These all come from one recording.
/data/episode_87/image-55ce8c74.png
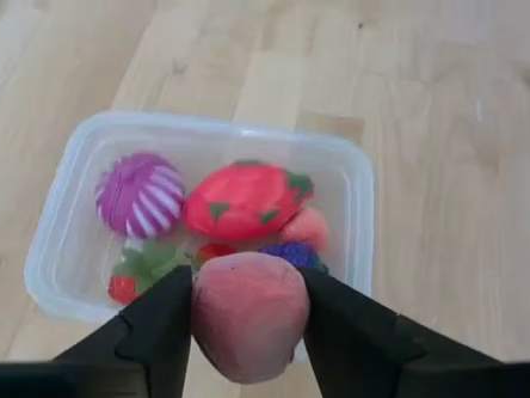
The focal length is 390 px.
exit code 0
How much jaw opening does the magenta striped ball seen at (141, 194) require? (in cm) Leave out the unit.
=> 5.2
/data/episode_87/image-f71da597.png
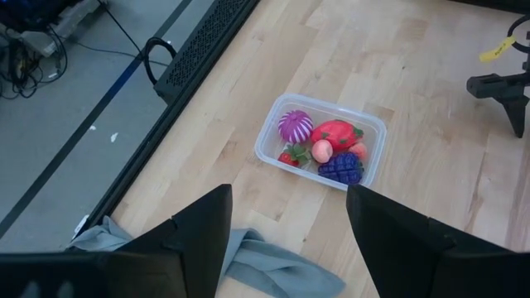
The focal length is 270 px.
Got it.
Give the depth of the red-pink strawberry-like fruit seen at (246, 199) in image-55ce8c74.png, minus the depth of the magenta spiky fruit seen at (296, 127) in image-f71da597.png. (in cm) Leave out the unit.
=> -20.2
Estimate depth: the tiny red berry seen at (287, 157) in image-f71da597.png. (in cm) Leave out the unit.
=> 40.4
